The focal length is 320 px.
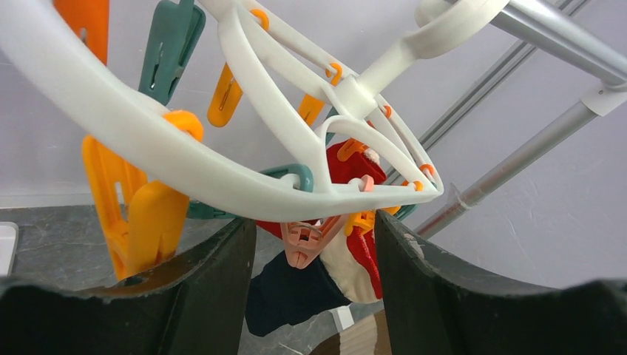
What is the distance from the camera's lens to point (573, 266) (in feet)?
1.857

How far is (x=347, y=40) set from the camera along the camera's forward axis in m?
0.483

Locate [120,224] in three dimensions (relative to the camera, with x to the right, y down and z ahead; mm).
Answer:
(-71, 17, 114)

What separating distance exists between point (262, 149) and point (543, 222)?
55.5cm

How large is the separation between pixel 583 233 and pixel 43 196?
2.954 ft

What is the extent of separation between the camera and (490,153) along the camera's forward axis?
2.244 ft

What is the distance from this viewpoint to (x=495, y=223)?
0.676 meters

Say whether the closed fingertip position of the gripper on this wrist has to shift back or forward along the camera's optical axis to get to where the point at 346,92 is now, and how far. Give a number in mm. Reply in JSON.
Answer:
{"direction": "forward", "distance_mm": 27}

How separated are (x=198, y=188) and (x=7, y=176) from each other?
570mm

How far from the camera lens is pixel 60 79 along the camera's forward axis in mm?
60

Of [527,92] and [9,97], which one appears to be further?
[527,92]

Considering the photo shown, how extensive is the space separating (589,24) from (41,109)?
83.9 cm

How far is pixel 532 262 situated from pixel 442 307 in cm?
68.9

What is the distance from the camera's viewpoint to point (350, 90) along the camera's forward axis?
175 millimetres

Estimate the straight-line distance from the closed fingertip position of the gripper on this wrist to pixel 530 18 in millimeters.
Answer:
150

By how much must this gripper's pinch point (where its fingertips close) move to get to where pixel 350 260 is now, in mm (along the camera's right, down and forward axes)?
(29, 51, 122)

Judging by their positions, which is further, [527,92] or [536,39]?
[527,92]

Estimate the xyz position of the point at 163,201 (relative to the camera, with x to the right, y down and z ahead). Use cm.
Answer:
(-4.2, 0.6, 8.6)

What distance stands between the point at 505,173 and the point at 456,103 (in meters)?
0.425

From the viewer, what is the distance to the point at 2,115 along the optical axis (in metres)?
0.388

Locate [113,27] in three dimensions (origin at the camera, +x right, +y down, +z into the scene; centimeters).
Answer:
(-23.0, -16.9, 35.5)

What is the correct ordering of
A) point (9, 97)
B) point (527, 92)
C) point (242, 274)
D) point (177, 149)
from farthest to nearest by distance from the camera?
point (527, 92) > point (9, 97) > point (242, 274) > point (177, 149)

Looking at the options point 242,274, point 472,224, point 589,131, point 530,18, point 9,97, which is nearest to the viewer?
point 242,274

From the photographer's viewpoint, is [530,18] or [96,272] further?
[96,272]

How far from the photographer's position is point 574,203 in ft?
1.854

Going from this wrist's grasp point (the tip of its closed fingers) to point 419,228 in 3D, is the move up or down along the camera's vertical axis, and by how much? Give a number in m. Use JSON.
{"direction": "down", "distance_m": 0.051}

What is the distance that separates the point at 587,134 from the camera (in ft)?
1.806
